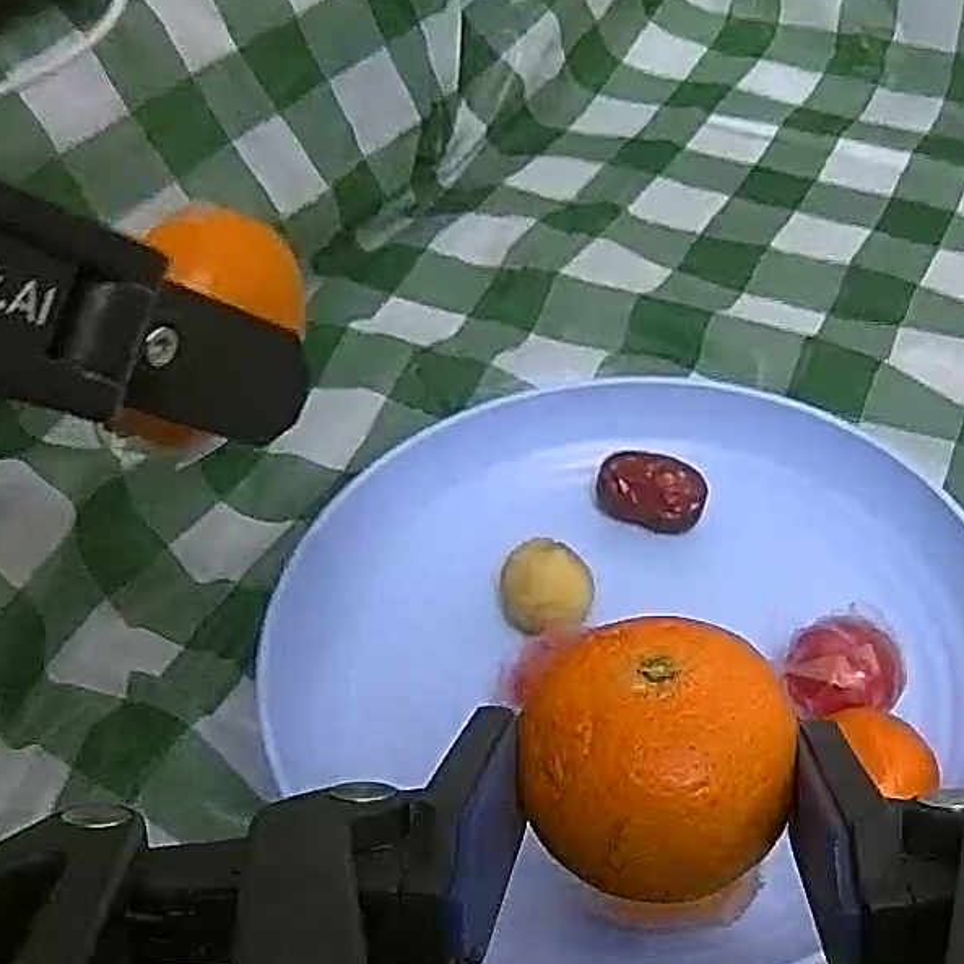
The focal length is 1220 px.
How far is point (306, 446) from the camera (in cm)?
38.9
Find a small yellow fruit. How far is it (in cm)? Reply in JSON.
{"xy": [547, 582], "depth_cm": 32.3}
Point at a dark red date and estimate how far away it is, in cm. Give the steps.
Location: (652, 488)
Edges: (597, 477), (706, 505)
Size in the image = √((706 − 597)² + (505 − 477)²) = 113 px
Physical size ≈ 3.3 cm
Depth = focal length × physical size ÷ size in the image = 1220 × 3.3 ÷ 113 = 35.6 cm
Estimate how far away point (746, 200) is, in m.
0.49
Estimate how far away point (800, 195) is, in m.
0.49
